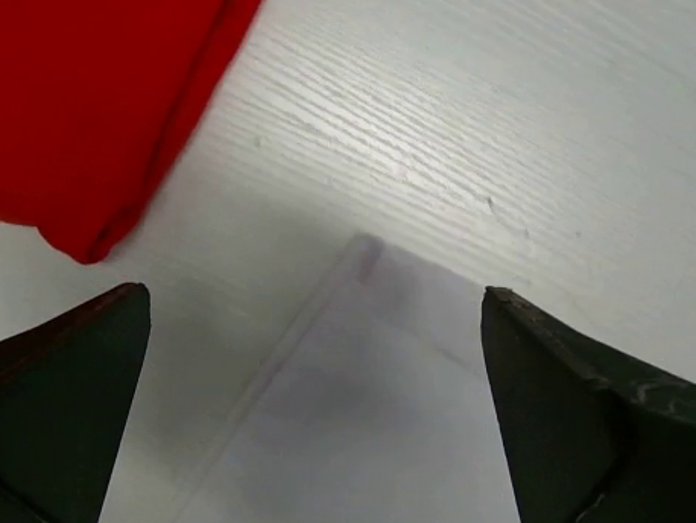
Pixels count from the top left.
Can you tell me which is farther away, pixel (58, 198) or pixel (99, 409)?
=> pixel (58, 198)
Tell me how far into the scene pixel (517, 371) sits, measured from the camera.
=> roughly 12.2 cm
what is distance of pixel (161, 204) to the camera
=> roughly 22.5 cm
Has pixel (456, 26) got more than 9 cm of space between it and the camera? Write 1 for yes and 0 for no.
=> 1
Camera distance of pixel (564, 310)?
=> roughly 23.5 cm
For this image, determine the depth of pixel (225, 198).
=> roughly 22.6 cm
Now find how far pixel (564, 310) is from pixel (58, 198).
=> roughly 19.0 cm
